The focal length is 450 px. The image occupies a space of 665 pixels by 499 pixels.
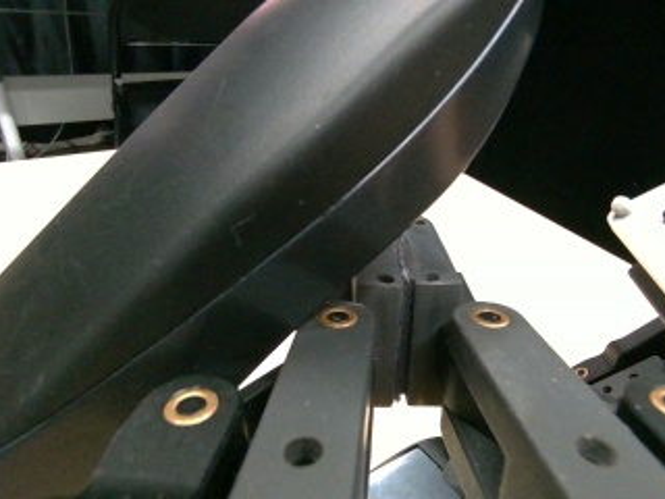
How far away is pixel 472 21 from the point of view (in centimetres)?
6.4

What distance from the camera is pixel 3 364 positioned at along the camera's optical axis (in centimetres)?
7.6

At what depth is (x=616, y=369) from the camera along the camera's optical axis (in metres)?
0.170

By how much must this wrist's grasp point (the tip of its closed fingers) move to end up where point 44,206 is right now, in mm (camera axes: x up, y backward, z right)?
(36, -262, -246)

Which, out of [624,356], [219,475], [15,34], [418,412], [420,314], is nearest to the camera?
[219,475]

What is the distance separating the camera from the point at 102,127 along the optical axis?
1915mm

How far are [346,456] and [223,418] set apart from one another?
0.017m

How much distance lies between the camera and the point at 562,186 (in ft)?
3.285

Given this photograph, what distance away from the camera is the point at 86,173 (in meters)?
0.426

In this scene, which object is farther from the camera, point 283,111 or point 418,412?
point 418,412

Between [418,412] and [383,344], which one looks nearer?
[383,344]

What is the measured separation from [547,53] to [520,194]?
326 millimetres

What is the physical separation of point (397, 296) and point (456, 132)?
0.030 m

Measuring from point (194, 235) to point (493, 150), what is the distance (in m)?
1.190

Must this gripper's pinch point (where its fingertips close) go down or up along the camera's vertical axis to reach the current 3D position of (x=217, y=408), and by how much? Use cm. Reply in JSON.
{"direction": "down", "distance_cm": 1.8}

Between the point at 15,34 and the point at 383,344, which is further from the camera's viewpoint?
the point at 15,34

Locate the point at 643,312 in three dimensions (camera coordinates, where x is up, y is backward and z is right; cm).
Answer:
(-4.8, -32.5, 23.4)

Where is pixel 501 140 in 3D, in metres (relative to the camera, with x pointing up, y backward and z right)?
(0.276, -1.115, 0.428)

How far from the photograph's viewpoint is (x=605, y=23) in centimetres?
83.9

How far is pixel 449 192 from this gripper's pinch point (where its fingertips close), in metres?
0.383

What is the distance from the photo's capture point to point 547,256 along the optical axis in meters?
0.380

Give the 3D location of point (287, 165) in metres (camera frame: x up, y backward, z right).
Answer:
(0.012, -0.064, -0.006)

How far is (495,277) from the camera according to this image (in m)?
0.346

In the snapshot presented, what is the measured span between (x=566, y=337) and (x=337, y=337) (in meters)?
0.277

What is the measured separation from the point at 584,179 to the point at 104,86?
158.1 cm

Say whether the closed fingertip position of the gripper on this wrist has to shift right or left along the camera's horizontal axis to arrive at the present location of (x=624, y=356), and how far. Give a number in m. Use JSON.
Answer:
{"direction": "right", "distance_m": 0.097}

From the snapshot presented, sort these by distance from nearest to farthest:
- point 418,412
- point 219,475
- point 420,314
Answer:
point 219,475 < point 420,314 < point 418,412
